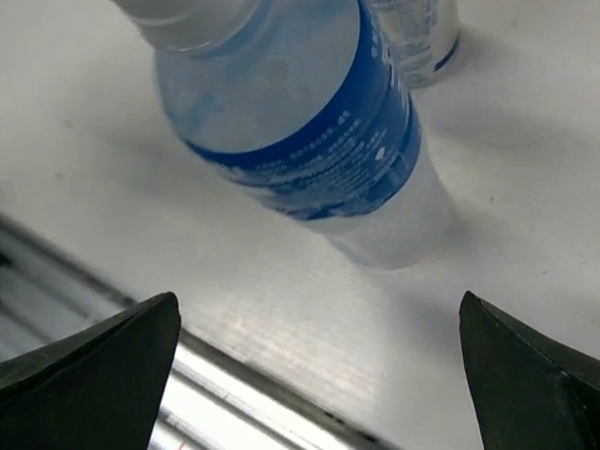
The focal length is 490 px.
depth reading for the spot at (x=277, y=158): 0.123 metres
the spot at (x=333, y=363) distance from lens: 0.266 metres
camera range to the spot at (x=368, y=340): 0.261 metres
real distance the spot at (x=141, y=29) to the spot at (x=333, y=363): 0.206 metres
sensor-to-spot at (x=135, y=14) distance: 0.096 metres
